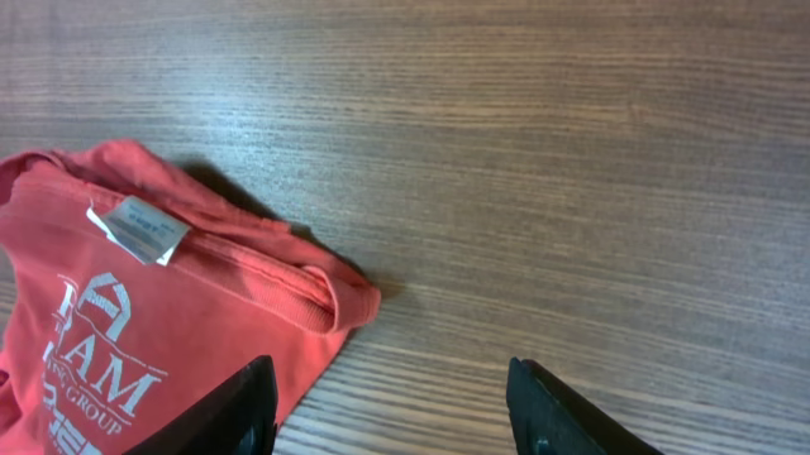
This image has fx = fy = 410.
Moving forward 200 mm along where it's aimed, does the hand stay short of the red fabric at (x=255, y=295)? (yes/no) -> no
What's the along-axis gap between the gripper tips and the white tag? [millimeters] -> about 104 mm
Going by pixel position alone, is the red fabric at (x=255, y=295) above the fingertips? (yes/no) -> yes
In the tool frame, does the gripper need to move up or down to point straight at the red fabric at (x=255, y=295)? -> down
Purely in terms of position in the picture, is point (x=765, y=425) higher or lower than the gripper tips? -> lower
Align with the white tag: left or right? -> left
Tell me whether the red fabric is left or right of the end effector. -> left
